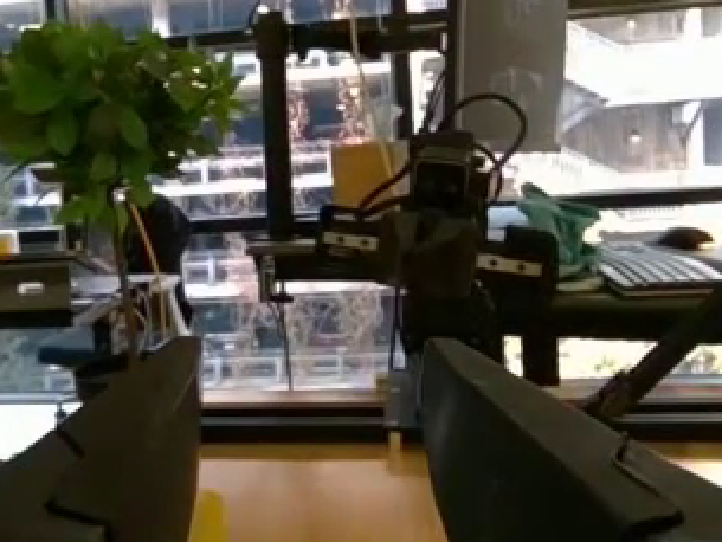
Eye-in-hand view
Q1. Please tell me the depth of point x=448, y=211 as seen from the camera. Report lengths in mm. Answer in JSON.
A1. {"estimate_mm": 650}

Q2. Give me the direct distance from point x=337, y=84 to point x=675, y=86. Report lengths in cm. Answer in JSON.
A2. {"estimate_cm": 151.9}

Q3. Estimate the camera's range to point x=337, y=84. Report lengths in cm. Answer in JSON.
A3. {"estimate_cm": 311.7}

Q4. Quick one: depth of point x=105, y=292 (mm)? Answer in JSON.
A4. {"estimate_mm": 2200}

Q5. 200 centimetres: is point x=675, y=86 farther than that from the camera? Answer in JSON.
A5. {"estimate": true}

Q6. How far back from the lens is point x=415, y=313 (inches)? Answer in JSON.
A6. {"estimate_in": 29.7}

